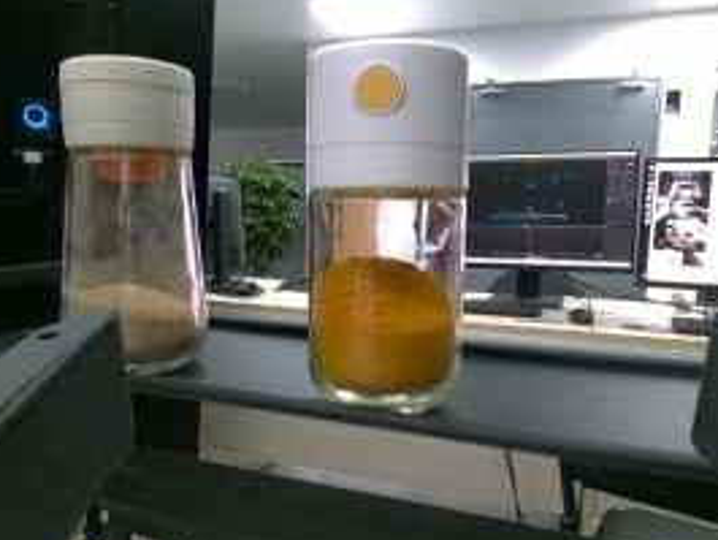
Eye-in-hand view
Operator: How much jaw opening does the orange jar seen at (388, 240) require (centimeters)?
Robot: ~5.7 cm
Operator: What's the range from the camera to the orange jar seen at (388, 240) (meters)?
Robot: ~0.204 m
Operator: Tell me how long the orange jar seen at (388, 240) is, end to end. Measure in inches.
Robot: ~4.9 in
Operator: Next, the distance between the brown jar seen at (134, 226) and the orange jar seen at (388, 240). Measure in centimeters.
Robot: ~12.0 cm
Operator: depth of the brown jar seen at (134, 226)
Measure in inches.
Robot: ~10.1 in
